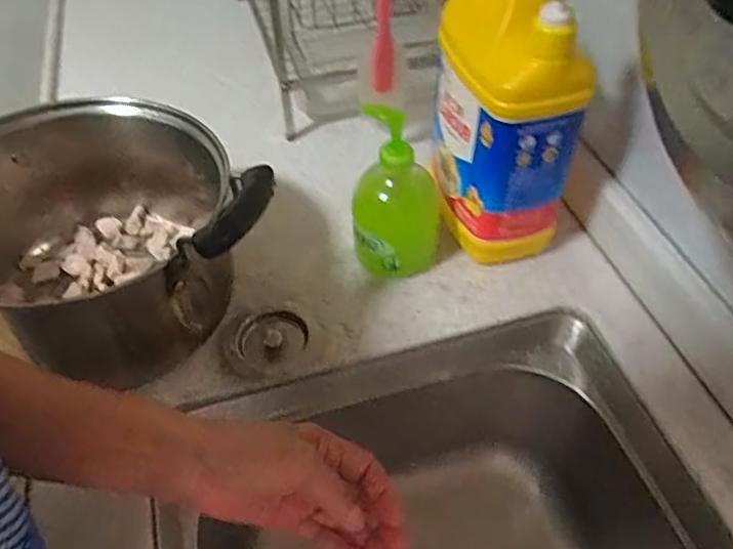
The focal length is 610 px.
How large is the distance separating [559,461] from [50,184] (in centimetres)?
59.9

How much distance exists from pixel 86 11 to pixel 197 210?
0.973 meters

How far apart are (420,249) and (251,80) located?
464 mm

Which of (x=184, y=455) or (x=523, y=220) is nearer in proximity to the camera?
(x=184, y=455)

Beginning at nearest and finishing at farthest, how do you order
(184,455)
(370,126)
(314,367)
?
(184,455) → (314,367) → (370,126)

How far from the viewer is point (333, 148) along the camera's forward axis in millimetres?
740

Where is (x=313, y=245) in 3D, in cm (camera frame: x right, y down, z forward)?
(-5.6, -3.0, 63.8)

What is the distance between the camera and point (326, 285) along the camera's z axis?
59.3 cm

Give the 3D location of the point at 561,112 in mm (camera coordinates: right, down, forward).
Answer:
(153, -128, 480)

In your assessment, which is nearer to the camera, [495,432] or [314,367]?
[314,367]

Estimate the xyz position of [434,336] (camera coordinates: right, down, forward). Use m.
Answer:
(0.063, 0.058, 0.569)

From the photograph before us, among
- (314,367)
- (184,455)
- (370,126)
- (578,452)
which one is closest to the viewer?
(184,455)

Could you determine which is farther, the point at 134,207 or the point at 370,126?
the point at 370,126

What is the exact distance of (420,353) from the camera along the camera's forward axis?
570mm

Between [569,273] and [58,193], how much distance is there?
0.536m

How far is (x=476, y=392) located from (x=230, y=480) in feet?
1.083

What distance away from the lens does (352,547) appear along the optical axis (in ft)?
1.260

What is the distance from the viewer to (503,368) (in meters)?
0.587

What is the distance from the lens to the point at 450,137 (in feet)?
1.831

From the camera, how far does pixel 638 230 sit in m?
0.598

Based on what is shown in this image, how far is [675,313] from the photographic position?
0.637m

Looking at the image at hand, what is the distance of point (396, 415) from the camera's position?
2.131ft

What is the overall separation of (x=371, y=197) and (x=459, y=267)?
119 mm
